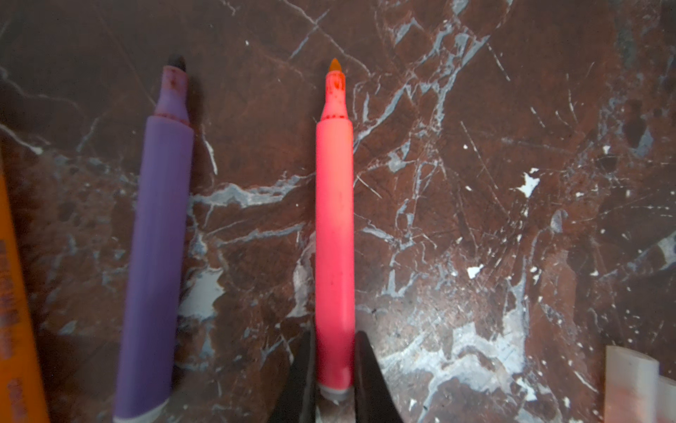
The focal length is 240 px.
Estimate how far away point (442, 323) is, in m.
0.107
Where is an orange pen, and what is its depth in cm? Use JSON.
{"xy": [334, 259], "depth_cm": 8.8}
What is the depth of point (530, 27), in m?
0.123
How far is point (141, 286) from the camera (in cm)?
8.0
